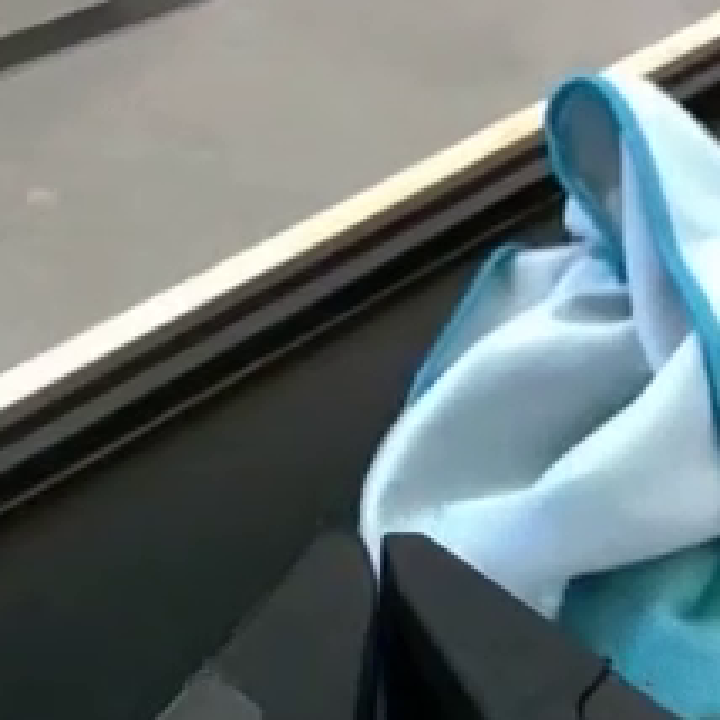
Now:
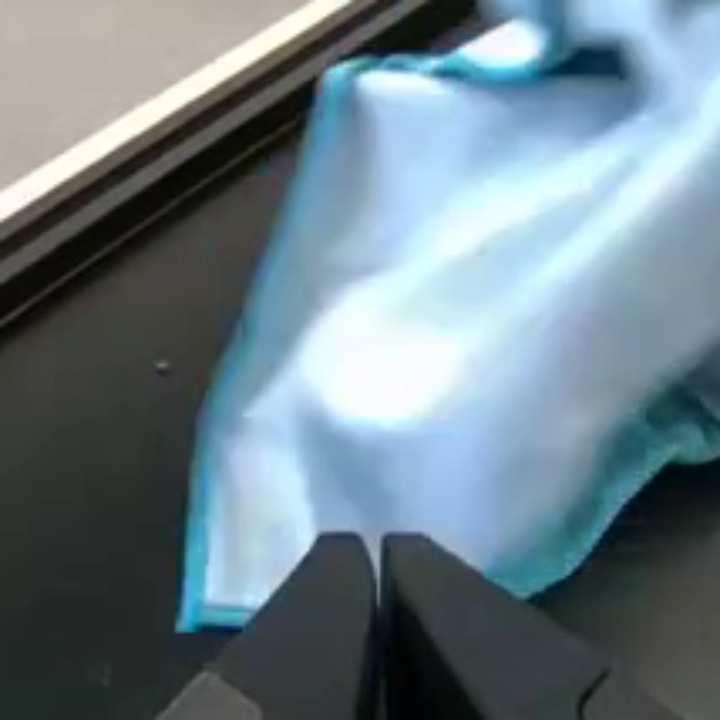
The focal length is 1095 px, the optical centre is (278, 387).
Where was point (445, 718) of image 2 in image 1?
on the gripper
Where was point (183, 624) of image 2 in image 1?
hidden
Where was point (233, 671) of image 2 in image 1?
on the gripper
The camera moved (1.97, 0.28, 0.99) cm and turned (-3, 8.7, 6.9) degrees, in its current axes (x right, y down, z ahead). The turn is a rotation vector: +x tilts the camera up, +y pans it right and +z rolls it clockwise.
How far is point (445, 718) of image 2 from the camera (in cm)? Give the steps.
In image 1: it moves with the camera, so can't triangulate
Depth by eye ≈ 8.0 cm
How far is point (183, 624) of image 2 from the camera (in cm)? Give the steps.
In image 1: hidden, so can't triangulate
Depth by eye ≈ 30.7 cm
